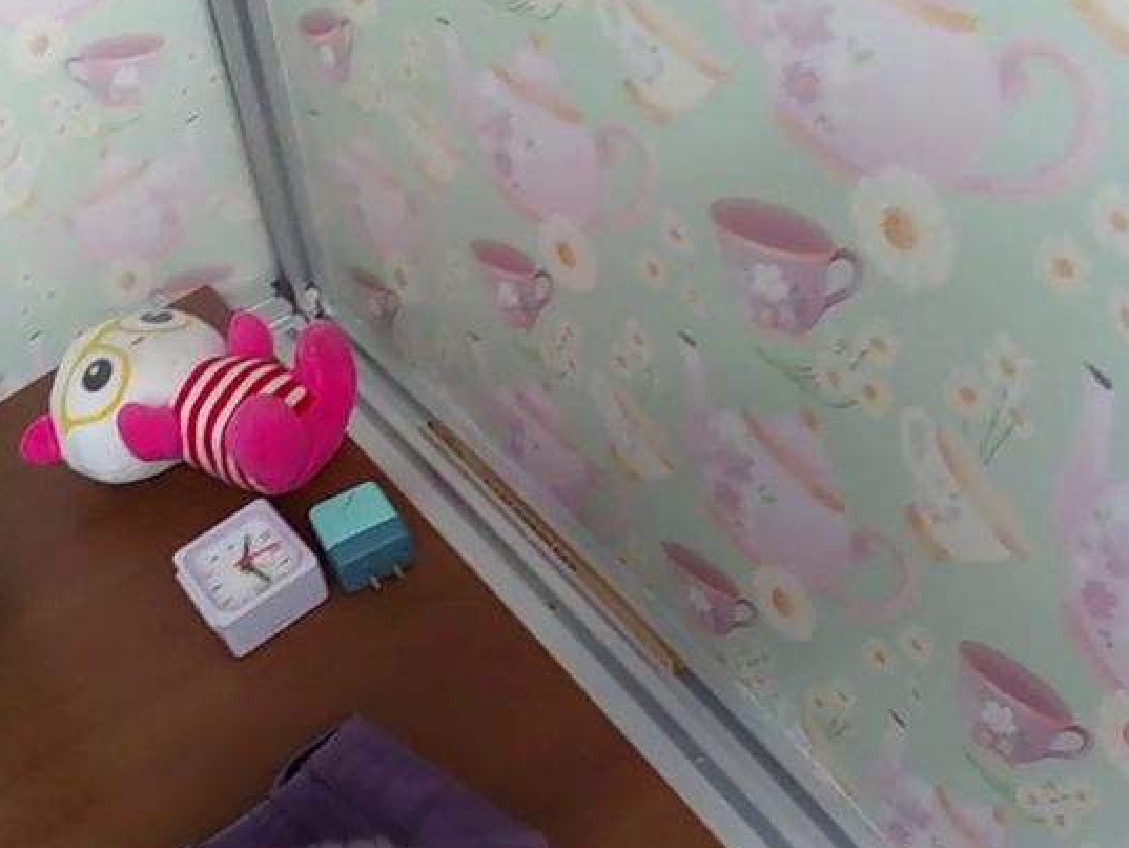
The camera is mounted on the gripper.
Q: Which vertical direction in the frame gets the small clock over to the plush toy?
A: up
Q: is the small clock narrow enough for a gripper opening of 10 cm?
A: yep
